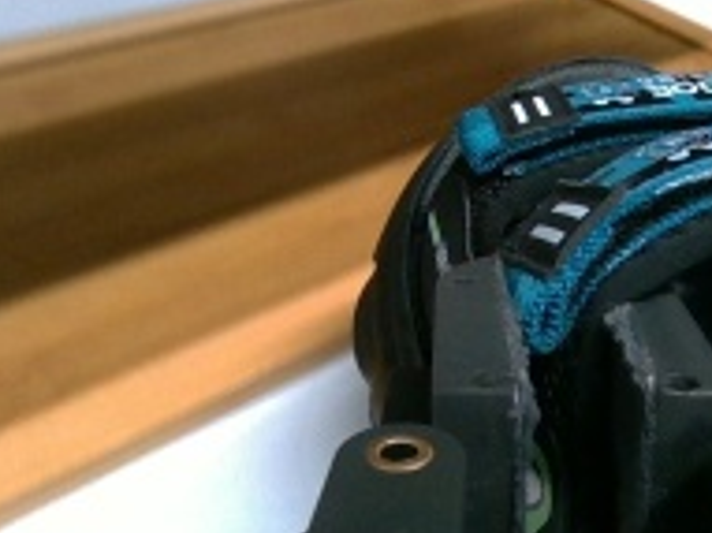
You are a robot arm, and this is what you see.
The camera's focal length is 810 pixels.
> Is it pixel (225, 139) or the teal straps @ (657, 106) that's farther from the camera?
Pixel (225, 139).
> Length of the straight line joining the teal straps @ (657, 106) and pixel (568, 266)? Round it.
Around 7 centimeters.
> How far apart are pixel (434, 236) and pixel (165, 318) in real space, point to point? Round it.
Around 13 centimeters.
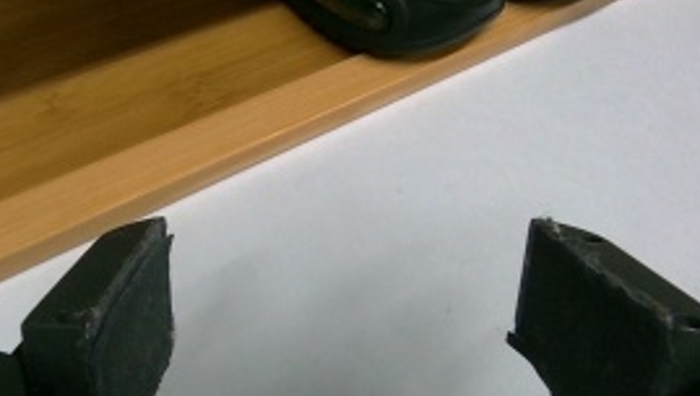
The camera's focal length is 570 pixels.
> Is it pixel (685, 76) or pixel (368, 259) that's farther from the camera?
Pixel (685, 76).
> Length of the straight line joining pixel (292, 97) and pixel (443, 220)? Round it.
Around 7 centimeters.
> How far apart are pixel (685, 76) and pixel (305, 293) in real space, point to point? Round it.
Around 19 centimeters.
